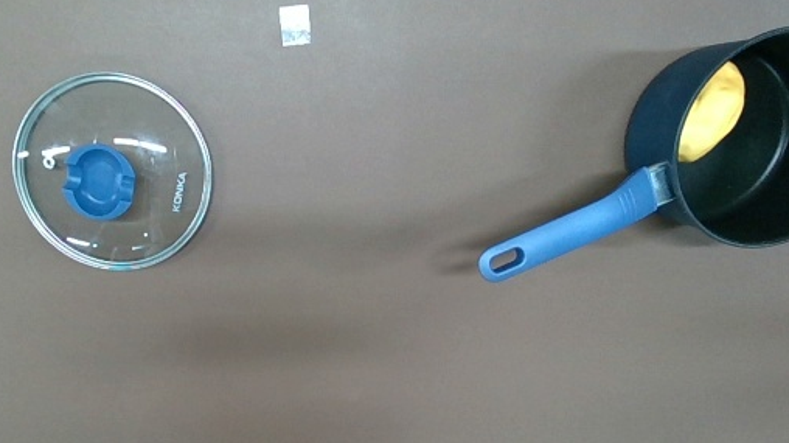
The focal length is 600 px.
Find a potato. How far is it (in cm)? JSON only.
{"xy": [713, 118], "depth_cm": 50.0}
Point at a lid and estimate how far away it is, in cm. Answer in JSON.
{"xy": [112, 191], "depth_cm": 49.3}
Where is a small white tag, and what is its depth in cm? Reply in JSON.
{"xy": [295, 25], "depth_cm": 50.4}
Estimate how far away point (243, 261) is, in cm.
56.2
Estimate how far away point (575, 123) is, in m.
0.539
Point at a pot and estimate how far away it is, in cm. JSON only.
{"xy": [724, 148], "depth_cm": 54.1}
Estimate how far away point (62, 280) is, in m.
0.558
